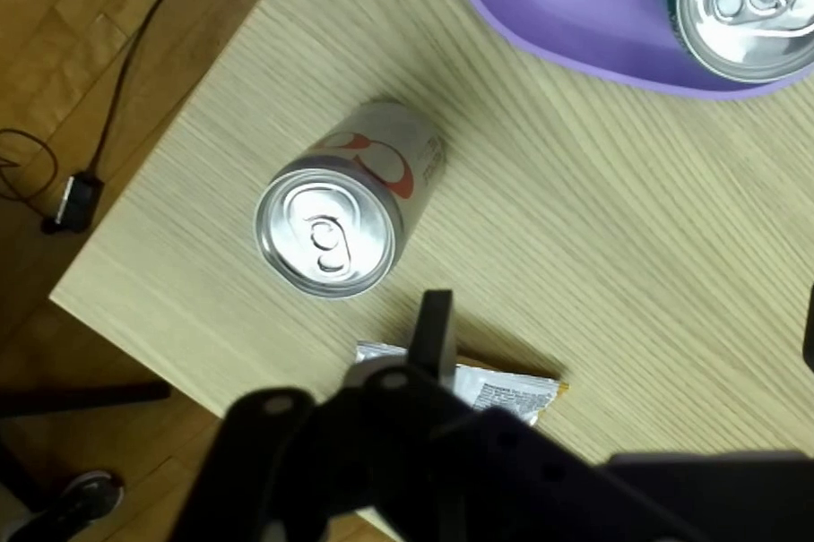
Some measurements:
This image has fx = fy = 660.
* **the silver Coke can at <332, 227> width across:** 2.0 inches
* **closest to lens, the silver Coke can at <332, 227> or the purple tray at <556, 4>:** the silver Coke can
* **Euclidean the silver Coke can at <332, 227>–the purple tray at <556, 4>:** 5.8 inches
